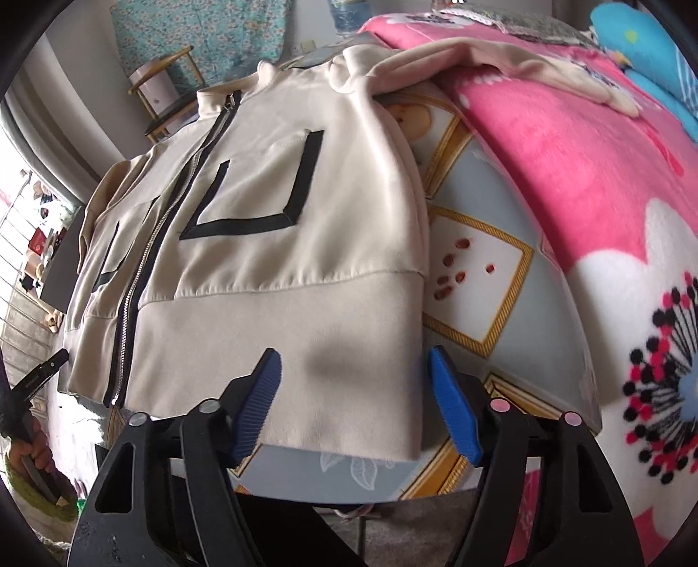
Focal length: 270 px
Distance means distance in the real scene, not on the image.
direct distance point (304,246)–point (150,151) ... 19.7 inches.
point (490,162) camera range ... 6.5 inches.
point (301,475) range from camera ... 4.4 inches.
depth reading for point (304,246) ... 6.5 inches.
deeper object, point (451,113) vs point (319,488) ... Point (451,113).
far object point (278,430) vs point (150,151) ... Point (150,151).
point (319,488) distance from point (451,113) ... 11.7 inches.
